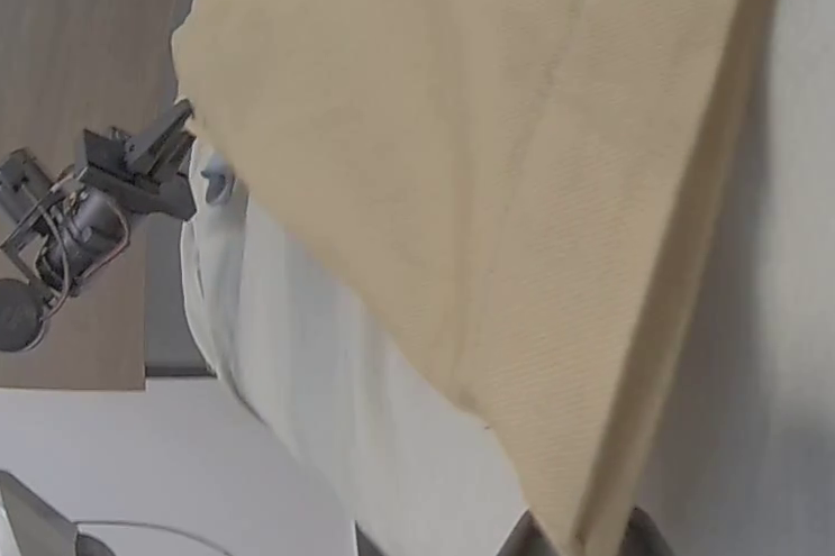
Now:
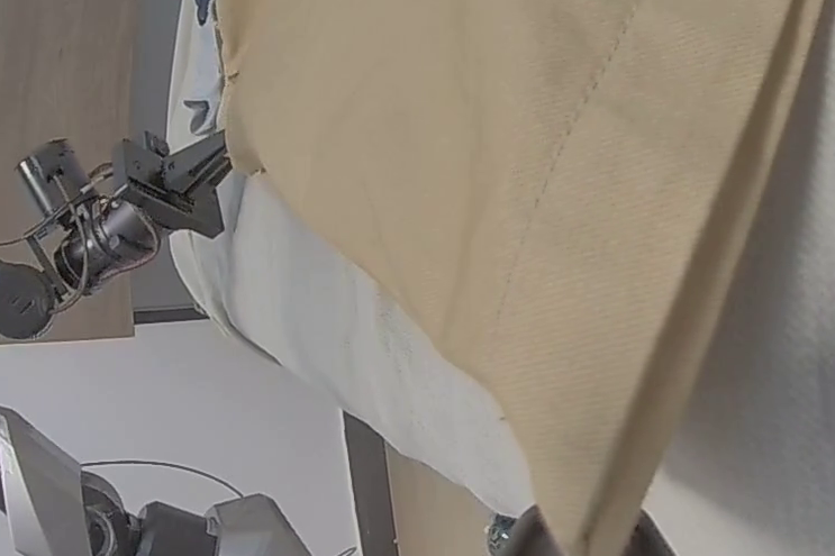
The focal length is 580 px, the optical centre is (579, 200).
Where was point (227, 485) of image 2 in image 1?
[227, 554]
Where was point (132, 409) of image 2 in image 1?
[137, 464]
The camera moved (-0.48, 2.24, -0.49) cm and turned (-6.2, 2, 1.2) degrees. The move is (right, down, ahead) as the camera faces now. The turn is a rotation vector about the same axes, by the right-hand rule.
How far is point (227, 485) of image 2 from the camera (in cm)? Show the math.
In image 1: (227, 554)
Lens distortion: too large to triangulate
Depth by eye ~ 95.7 cm
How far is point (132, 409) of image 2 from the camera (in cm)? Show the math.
In image 1: (137, 464)
Lens distortion: too large to triangulate
Depth by eye ~ 86.7 cm
